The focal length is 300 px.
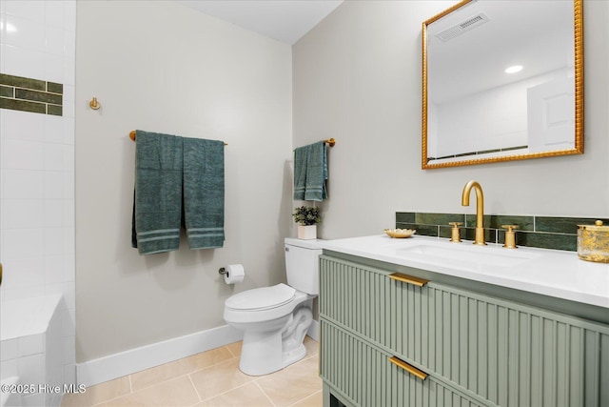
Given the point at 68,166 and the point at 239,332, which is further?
the point at 239,332

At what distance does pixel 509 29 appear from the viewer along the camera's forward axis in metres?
1.20

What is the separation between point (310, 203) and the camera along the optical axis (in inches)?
91.3

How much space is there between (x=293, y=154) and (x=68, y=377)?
203cm

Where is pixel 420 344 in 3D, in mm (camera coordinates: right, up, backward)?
(356, -434, -916)

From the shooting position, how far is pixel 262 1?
6.50 feet

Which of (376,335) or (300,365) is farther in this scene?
(300,365)

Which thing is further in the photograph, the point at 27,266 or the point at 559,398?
the point at 27,266

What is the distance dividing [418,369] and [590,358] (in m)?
0.45

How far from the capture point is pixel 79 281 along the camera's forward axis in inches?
66.9

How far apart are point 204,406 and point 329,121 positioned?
186 centimetres

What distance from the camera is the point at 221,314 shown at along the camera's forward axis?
7.16 ft

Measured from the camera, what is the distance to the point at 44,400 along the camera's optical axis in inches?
46.1

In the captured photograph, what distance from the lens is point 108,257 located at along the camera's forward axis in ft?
5.87

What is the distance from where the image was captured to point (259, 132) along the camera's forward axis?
236 centimetres

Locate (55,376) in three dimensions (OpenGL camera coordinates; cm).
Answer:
(-117, -81, -140)

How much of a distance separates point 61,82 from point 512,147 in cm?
226

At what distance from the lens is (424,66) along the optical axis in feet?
4.86

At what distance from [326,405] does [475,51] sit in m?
1.71

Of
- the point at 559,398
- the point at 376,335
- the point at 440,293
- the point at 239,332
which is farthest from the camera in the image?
the point at 239,332

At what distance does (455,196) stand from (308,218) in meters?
1.04

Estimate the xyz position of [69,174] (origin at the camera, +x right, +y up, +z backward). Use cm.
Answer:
(-131, 16, -166)

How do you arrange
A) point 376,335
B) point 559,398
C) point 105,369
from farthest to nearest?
point 105,369, point 376,335, point 559,398
